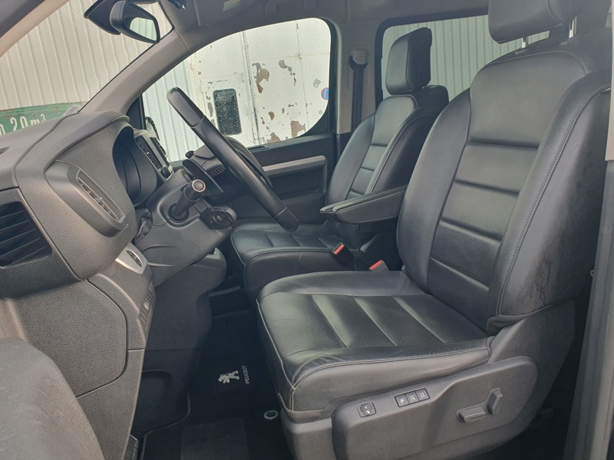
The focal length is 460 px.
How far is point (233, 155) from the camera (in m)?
0.938
